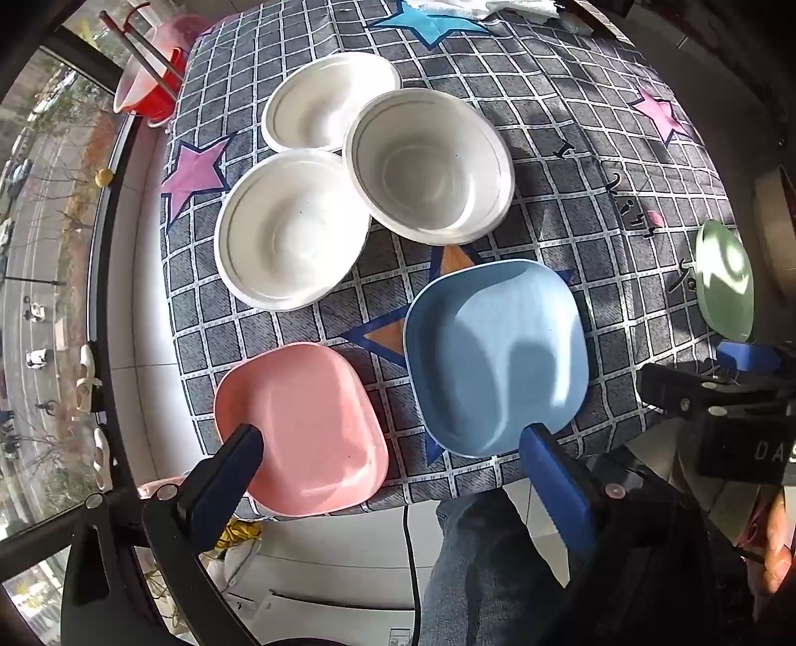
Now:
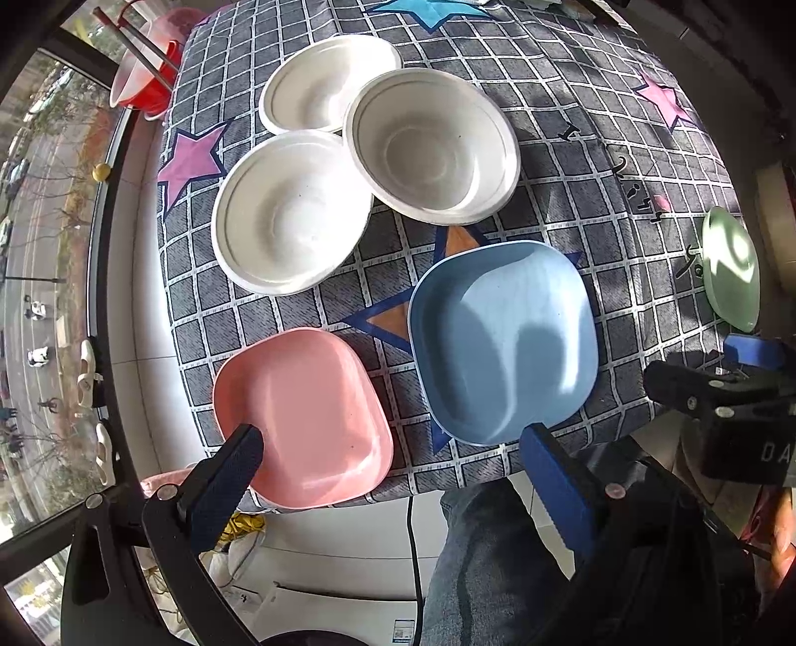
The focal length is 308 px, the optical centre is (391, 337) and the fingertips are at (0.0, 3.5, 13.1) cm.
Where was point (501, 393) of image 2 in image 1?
[494, 407]
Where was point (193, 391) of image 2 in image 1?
[195, 400]
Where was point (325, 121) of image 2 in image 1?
[325, 139]
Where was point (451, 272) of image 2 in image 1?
[446, 289]
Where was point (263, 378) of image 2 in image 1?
[263, 390]
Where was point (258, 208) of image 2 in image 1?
[260, 225]
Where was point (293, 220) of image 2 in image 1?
[293, 238]
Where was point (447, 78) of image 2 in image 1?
[445, 98]
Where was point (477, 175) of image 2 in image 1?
[473, 194]
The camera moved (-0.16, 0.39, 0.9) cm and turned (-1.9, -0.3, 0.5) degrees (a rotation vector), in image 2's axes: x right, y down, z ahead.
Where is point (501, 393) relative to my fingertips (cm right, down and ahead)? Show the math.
Match in image 1: (494, 407)
Lens distortion: small
With the camera's turn undone = (494, 407) rotated by (1.9, 0.3, -0.5) degrees = (496, 396)
Disparity in x = 496 - 501 = -5 px, too small to triangulate
Depth by eye ≈ 24.6 cm
Right of the camera ≈ 9.4 cm
Down from the camera ≈ 4.8 cm
Offset = (right, down, depth) - fingertips = (9.4, 4.8, 24.6) - (0.0, 3.5, 13.1) = (9.4, 1.3, 11.5) cm
If I closed now, would that point be between the fingertips? no
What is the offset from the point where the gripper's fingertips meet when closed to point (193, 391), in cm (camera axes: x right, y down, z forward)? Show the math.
Match in image 1: (195, 400)
Lens distortion: too large to triangulate
Depth by eye ≈ 26.2 cm
Right of the camera ≈ -20.0 cm
Down from the camera ≈ 5.5 cm
Offset = (right, down, depth) - fingertips = (-20.0, 5.5, 26.2) - (0.0, 3.5, 13.1) = (-20.0, 2.0, 13.1) cm
If I closed now, would that point be between the fingertips? no
